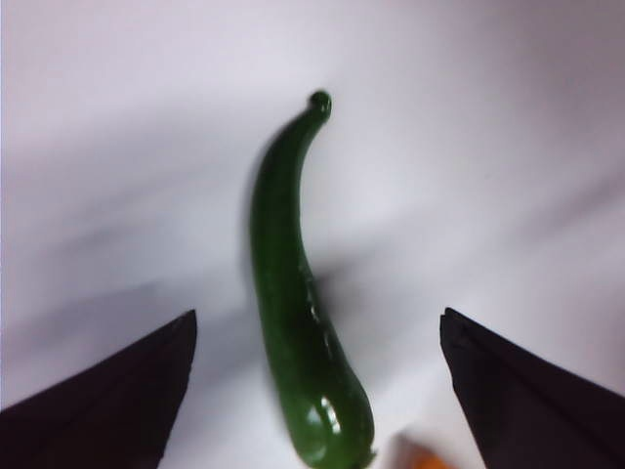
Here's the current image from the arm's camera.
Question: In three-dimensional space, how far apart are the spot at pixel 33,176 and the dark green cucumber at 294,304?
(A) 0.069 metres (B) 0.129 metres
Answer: B

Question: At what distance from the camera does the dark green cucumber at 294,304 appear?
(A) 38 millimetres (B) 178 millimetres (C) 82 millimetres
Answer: B

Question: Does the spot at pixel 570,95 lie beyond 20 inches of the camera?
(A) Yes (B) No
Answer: B

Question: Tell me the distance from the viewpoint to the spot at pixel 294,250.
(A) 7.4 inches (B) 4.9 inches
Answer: A

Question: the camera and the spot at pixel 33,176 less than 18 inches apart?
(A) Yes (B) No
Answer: A

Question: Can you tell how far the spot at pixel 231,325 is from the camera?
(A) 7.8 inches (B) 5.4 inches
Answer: A

